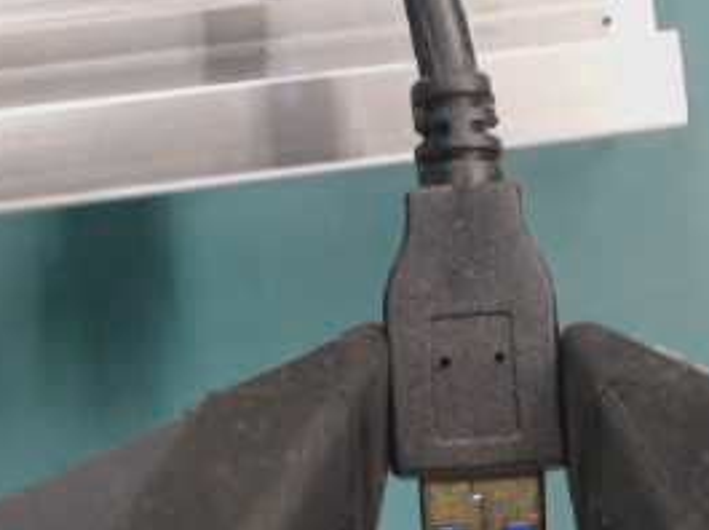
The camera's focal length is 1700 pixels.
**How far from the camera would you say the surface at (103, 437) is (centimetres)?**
Approximately 21.2 cm.

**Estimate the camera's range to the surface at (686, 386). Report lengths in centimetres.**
Approximately 11.8 cm.

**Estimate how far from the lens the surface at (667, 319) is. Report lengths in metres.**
Approximately 0.219 m.

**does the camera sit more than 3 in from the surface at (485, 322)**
Yes.

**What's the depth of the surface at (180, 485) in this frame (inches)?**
Approximately 3.8 in.

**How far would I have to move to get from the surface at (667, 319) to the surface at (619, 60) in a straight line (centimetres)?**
Approximately 5.4 cm.

